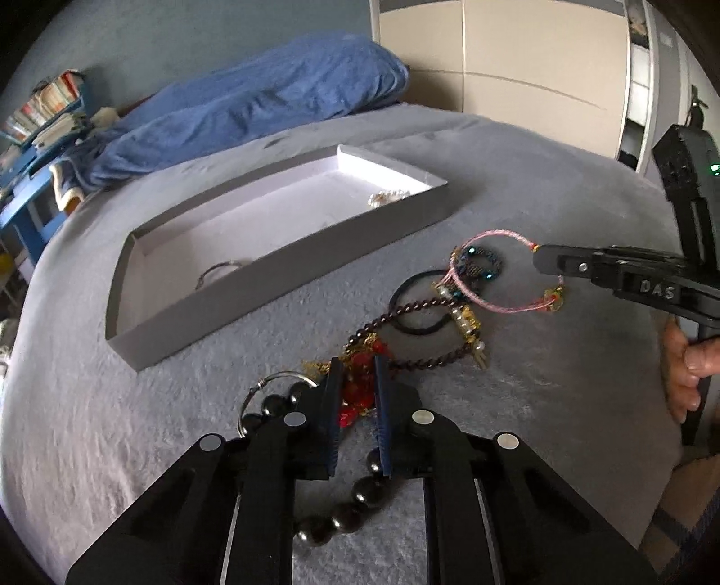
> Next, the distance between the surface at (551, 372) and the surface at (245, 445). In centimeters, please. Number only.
15.3
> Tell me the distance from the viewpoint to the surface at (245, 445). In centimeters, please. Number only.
6.7
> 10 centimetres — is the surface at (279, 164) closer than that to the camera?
no
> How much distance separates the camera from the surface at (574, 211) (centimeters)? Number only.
26.0
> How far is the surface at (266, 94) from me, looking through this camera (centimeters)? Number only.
74.7
